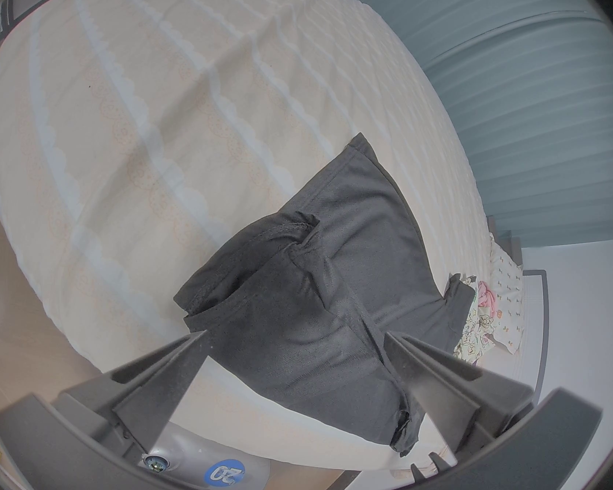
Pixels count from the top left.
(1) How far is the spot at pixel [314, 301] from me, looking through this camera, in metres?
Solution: 0.159 metres
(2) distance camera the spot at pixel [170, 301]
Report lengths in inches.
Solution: 4.3 inches
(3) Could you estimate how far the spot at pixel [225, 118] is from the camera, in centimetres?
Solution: 14.1 centimetres
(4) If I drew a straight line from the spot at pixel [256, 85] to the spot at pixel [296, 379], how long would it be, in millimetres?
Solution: 288 millimetres
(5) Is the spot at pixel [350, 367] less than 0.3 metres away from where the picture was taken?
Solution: yes
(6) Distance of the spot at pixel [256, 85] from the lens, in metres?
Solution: 0.158 metres
